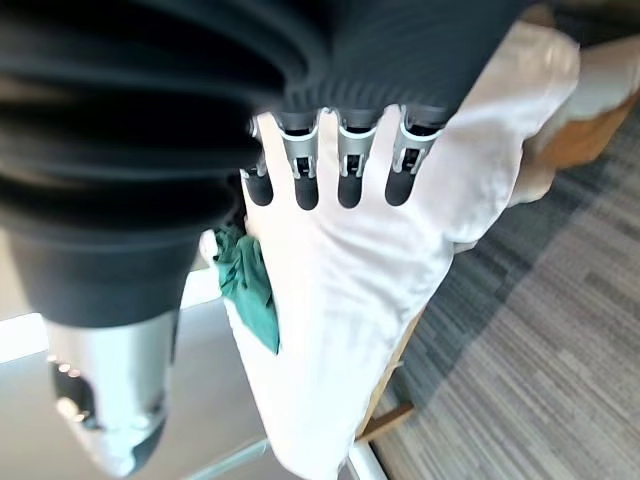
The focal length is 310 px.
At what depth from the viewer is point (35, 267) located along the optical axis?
0.062 metres

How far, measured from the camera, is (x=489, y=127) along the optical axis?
0.334 meters

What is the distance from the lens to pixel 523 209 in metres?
0.730

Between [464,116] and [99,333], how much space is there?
353 millimetres

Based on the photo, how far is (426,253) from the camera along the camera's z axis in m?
0.425

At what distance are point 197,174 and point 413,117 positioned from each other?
69mm

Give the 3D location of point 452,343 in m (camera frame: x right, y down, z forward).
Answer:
(0.485, 0.287, 1.041)

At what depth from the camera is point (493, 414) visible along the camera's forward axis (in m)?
0.960

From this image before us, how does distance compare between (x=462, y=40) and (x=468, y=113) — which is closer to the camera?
(x=462, y=40)

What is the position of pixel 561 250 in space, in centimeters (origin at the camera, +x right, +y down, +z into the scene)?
(55.2, -1.3, 67.8)

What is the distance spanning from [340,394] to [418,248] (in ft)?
1.481

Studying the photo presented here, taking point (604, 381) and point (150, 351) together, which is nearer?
point (150, 351)

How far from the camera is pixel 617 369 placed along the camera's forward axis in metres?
0.635

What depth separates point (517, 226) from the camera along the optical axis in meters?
0.753

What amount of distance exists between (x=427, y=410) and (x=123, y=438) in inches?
55.11

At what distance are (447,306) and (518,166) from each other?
722 millimetres

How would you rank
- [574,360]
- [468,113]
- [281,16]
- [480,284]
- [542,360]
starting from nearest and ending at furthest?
[281,16] → [468,113] → [574,360] → [542,360] → [480,284]

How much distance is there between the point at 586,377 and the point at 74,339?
95.2 cm

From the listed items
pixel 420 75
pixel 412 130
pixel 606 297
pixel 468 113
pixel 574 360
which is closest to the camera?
pixel 420 75

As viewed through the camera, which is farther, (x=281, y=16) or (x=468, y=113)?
(x=468, y=113)

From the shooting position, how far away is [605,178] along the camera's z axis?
57.9cm

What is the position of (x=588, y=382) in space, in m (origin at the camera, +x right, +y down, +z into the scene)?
(0.628, 0.279, 0.693)

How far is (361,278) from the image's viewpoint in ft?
1.454
